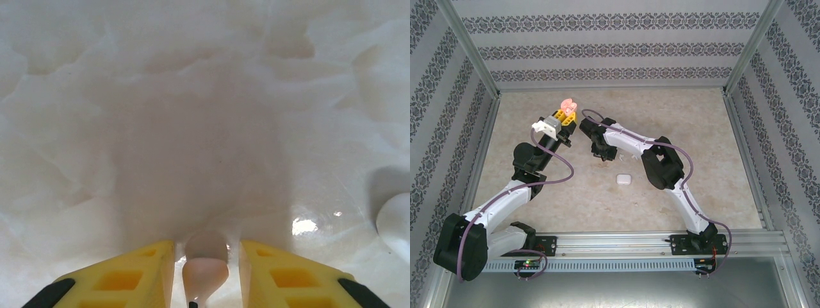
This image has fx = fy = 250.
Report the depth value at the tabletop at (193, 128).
about 3.2 inches
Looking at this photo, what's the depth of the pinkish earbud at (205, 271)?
about 3.4 inches
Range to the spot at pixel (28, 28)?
about 3.0 inches
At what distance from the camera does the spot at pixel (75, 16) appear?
about 2.9 inches
